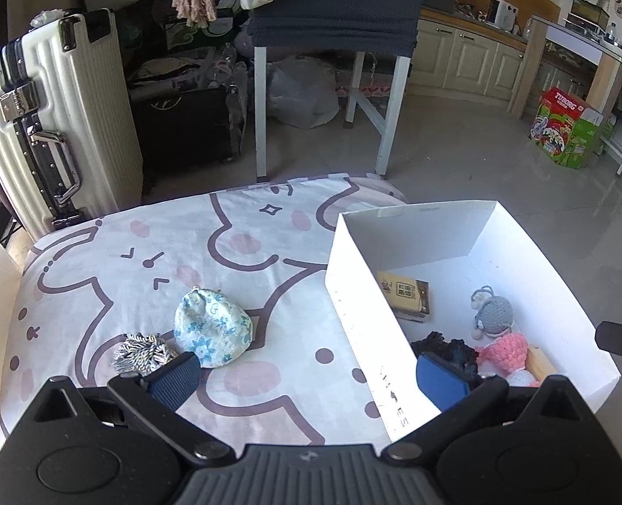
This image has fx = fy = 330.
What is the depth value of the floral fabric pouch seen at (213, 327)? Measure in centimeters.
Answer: 34.9 cm
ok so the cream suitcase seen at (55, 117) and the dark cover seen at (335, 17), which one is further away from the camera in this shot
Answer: the dark cover
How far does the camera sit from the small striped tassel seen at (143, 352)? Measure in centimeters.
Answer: 30.8 cm
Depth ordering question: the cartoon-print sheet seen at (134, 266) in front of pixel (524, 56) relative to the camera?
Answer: yes
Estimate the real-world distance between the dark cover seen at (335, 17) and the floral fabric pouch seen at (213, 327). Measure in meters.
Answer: 0.647 m
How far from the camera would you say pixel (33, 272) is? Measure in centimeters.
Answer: 41.4 cm
